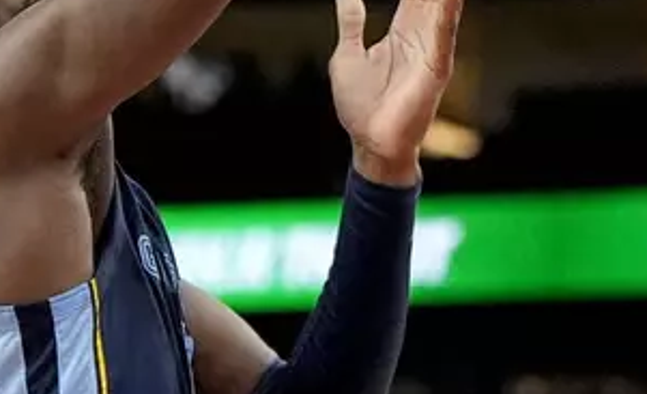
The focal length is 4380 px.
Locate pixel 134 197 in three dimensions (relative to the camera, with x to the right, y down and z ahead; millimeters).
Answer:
(-241, 0, 5590)

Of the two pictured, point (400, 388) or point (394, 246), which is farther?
point (400, 388)

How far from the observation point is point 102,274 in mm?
5122

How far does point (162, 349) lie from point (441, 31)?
718 mm

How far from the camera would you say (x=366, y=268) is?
575 centimetres

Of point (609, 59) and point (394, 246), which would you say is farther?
point (609, 59)

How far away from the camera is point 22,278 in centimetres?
491

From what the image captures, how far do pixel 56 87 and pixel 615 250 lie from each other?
2012cm

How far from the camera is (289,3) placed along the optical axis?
86.4 ft

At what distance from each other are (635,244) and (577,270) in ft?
1.34

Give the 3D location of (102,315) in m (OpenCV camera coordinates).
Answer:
(-0.25, 0.14, 5.02)

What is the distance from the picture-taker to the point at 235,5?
87.4 feet

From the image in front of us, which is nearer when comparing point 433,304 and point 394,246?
point 394,246

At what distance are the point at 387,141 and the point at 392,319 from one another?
0.28 m

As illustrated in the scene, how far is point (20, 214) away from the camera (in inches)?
192

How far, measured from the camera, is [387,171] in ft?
18.7

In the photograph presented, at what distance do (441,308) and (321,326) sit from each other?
1950cm

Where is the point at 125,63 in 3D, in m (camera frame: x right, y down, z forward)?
(-0.22, -0.15, 4.80)

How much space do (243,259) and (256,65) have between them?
1.84 metres

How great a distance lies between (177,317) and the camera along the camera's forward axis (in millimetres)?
5434

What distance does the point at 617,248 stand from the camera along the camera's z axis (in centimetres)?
2483
